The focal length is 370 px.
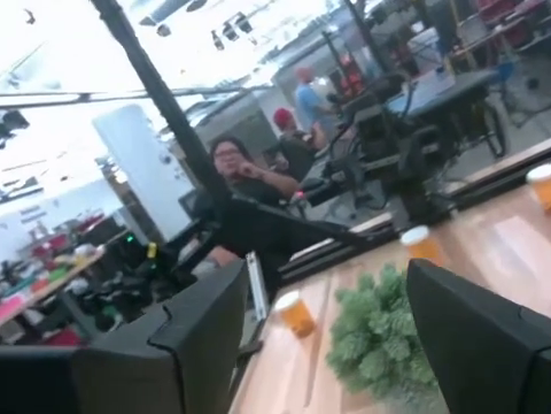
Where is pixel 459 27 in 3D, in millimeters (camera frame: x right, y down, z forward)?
(1820, -1776, 3584)

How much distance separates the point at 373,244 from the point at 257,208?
0.261 metres

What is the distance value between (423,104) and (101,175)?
12.457 ft

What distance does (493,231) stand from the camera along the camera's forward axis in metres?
0.597

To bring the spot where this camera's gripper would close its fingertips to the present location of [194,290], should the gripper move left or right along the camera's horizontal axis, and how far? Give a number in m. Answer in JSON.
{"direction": "left", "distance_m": 0.033}

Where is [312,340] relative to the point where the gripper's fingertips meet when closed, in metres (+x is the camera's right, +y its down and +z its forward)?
(0.045, 0.196, 0.487)

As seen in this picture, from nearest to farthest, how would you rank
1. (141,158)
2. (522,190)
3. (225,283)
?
1. (225,283)
2. (522,190)
3. (141,158)

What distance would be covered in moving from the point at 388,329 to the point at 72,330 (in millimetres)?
3611

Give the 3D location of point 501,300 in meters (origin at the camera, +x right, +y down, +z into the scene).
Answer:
(0.047, 0.019, 0.075)

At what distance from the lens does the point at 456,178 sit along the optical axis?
801mm

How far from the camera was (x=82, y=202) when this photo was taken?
4217 millimetres

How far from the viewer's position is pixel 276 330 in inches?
27.36

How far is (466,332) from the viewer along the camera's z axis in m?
0.074

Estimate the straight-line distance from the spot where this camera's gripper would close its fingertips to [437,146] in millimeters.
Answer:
526

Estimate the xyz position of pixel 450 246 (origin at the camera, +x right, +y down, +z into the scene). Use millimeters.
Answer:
(301, 68, 626)

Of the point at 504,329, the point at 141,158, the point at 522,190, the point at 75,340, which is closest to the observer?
the point at 504,329

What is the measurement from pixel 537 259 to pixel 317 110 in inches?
128.49

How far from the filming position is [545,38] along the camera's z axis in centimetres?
349.3

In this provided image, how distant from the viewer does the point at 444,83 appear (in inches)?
50.25

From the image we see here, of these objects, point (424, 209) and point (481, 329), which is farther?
point (424, 209)

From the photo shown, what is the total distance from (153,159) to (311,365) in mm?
3830

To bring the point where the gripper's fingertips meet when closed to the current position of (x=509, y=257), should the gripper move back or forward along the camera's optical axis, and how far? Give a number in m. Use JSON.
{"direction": "forward", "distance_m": 0.405}

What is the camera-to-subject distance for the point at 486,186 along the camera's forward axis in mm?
721

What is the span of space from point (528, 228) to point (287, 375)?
43.0 cm

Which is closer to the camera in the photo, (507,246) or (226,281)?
(226,281)

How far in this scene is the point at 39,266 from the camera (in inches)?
138.23

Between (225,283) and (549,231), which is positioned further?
(549,231)
